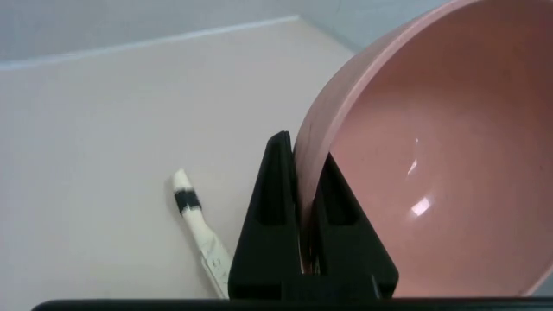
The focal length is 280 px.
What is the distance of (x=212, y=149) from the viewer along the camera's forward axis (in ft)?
1.270

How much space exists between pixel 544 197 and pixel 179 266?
27.8 cm

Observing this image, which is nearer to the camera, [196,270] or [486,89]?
[486,89]

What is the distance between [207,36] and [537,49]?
0.582 m

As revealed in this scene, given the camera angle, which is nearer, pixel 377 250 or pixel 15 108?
pixel 377 250

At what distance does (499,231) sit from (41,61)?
593 mm

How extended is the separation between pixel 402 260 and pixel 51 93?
1.601 feet

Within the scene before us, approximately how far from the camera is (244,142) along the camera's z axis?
410 mm

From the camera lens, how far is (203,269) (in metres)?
0.276

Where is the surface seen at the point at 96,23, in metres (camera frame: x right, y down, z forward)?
(-0.290, -0.218, 0.448)

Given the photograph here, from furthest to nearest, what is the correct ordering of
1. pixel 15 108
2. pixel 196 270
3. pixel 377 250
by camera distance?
pixel 15 108 > pixel 196 270 > pixel 377 250

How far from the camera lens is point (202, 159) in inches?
14.63

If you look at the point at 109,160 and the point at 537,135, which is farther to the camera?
the point at 109,160

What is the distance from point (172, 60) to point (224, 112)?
17.3cm

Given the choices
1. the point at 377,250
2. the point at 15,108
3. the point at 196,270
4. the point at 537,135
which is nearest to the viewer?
the point at 377,250

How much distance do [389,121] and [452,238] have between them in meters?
0.074

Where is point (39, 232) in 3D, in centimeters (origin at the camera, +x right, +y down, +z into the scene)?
(-22.9, 7.1, 26.9)

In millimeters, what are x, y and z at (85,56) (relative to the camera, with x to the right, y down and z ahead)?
(-323, -174, 470)

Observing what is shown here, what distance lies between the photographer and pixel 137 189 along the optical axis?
0.323m

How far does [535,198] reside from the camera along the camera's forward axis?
14.0 centimetres

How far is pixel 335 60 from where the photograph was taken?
65.2cm

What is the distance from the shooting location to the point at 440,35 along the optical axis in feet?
0.370

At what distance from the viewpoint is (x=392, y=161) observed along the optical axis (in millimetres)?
149
